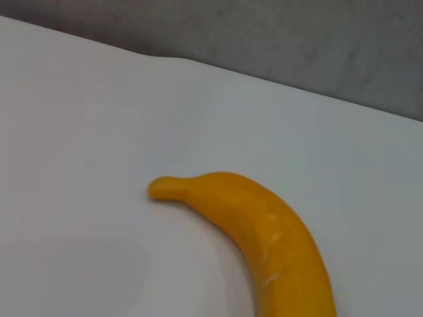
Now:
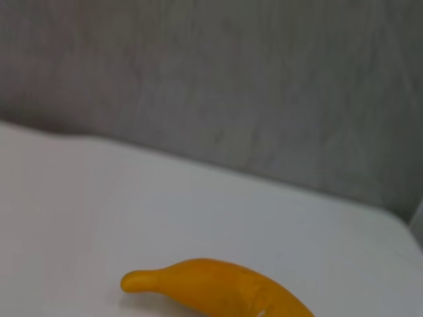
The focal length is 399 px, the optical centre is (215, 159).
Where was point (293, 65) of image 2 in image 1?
out of view
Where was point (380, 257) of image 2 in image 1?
out of view
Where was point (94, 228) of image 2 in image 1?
[193, 138]
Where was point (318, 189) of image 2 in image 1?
[413, 115]
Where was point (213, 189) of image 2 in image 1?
[302, 110]
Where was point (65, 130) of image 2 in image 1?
[154, 49]
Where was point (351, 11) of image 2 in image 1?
out of view
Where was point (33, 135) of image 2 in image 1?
[127, 52]
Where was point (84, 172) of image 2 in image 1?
[177, 88]
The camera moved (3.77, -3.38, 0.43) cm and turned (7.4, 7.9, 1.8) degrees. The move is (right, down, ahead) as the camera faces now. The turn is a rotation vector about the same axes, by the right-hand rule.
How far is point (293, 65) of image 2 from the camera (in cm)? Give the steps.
Match in image 1: out of view, so can't triangulate
Depth by eye ≈ 45.3 cm
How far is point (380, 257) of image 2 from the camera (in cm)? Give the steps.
Match in image 1: out of view, so can't triangulate
Depth by eye ≈ 45.1 cm
